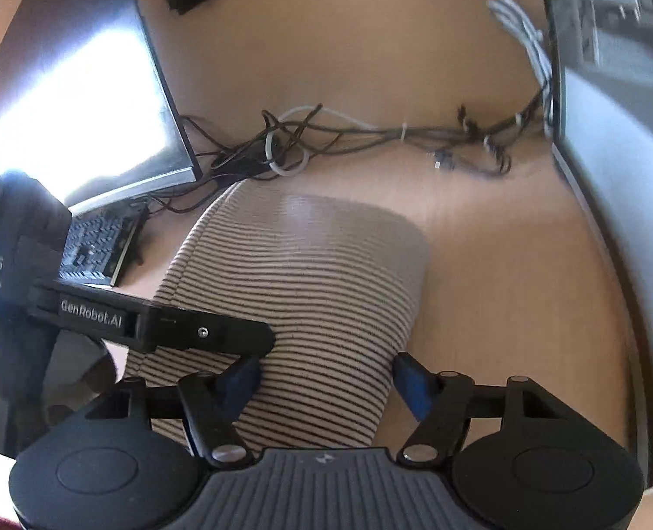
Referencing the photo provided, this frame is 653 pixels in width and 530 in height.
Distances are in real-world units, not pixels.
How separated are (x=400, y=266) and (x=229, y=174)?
0.386m

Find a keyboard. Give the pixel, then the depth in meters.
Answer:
(95,244), 0.415 meters

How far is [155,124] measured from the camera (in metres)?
0.274

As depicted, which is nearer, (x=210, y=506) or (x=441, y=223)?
(x=210, y=506)

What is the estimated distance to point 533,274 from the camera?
0.212m

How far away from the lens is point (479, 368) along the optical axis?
179 millimetres

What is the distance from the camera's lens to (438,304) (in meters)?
0.222

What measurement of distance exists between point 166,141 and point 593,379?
0.400 m

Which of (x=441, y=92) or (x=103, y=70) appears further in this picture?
(x=441, y=92)

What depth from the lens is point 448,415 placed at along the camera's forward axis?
0.223 ft

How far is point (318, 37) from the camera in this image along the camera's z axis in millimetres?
354

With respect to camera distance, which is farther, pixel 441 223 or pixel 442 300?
pixel 441 223

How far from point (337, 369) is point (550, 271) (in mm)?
190

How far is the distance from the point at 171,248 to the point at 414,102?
1.223 feet

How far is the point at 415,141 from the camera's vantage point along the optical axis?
39.4 cm

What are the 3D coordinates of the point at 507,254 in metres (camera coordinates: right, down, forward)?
(0.144, -0.010, 0.235)

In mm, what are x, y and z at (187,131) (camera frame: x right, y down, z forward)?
(-239, -232, 496)

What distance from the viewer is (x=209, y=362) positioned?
12.5 cm
